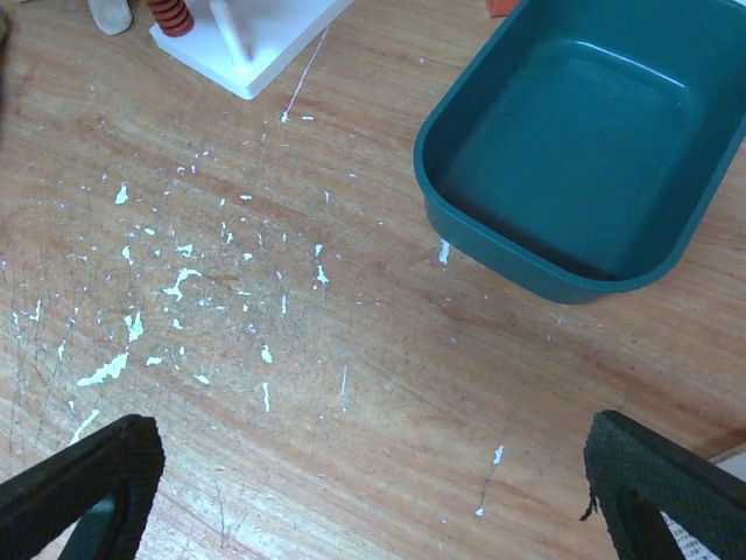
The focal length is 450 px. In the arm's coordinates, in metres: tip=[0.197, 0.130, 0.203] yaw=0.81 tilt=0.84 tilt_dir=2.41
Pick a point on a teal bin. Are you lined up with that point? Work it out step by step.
Teal bin: at (574, 158)
Going straight down, the gripper lands at: (387, 448)
Error right in the image ≈ 0.143 m
Error up in the image ≈ 0.204 m
Image right, in the arm's axes = (cos(yaw), sin(yaw)) = (cos(0.81), sin(0.81)) = (0.689, 0.724)
Image up, in the arm's axes = (-sin(yaw), cos(yaw)) = (-0.724, 0.689)
Move = error right × image right + error up × image up = 0.143 × (0.689, 0.724) + 0.204 × (-0.724, 0.689) = (-0.049, 0.244) m
Target = tip + move = (0.197, 0.130) + (-0.049, 0.244) = (0.148, 0.374) m
Length of the move = √((-0.049)² + 0.244²) = 0.249 m
Lined up (within 0.02 m)? 0.249 ≥ 0.02, so no
